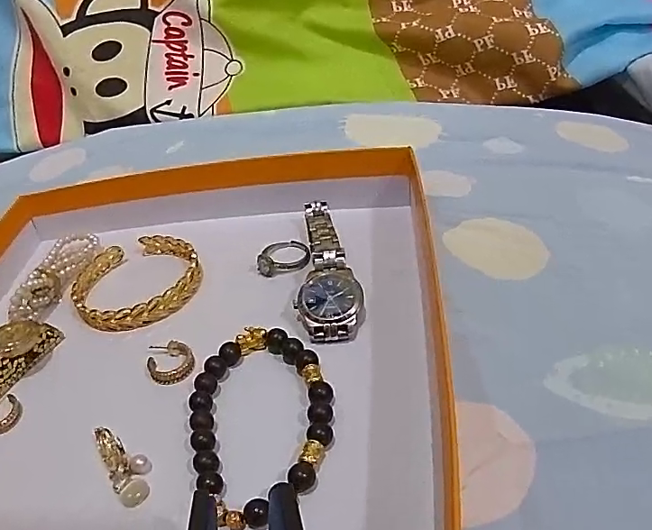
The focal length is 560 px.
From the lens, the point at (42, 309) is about 232 millimetres away.
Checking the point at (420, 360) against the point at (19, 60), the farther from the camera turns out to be the point at (19, 60).
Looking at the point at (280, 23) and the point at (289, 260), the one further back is the point at (280, 23).
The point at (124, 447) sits 168 millimetres from the camera.
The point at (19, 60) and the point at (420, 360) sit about 474 millimetres from each other.
